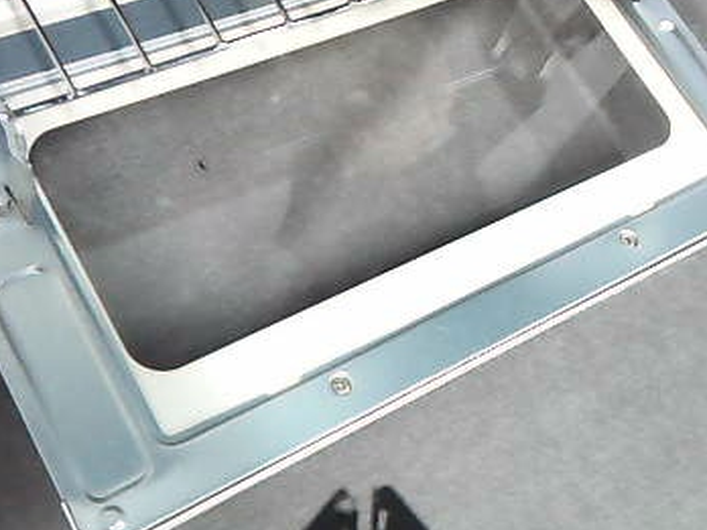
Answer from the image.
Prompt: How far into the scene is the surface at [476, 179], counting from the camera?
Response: 37.3 centimetres or so.

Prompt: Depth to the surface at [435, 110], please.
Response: 38.3 centimetres from the camera.

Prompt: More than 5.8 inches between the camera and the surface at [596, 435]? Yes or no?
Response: Yes.

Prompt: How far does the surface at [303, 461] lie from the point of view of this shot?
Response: It's about 30.9 centimetres away.

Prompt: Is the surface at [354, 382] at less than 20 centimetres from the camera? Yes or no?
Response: No.

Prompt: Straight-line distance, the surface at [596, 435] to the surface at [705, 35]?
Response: Roughly 21.4 centimetres.

